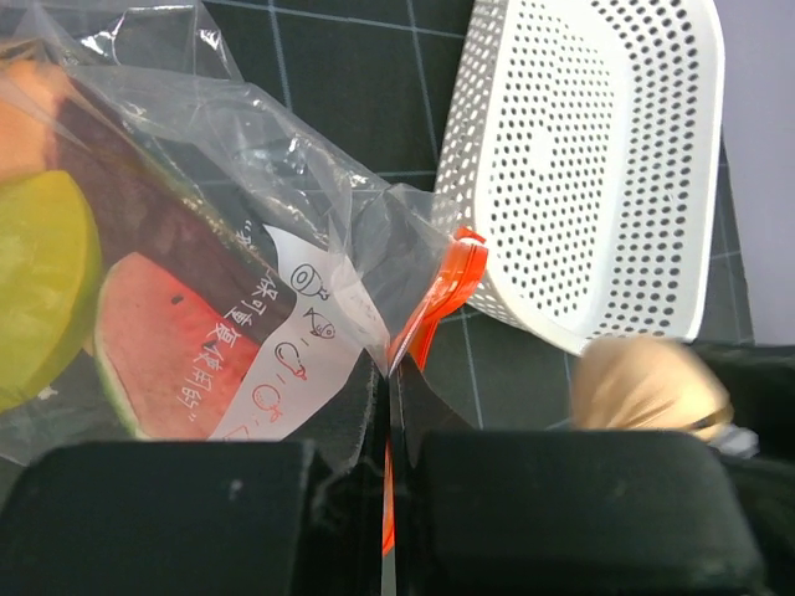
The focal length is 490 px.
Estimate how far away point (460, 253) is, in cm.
12.9
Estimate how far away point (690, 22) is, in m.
0.43
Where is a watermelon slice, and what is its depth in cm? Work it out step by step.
Pixel: (175, 360)
Opposite edges: (116, 409), (202, 299)
Size in the image = √((202 - 116)² + (409 - 299)²) = 140 px
Real size ≈ 6.1 cm
Depth = focal length × real size / size in the image = 490 × 6.1 / 140 = 21.4 cm
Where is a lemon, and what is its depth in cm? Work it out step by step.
Pixel: (51, 260)
Opposite edges: (50, 171), (50, 383)
Size in the image = 383 - 171 = 212 px
Real size ≈ 9.5 cm
Depth = focal length × real size / size in the image = 490 × 9.5 / 212 = 22.0 cm
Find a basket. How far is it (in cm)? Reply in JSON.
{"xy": [580, 149], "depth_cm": 44.1}
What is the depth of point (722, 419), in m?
0.15
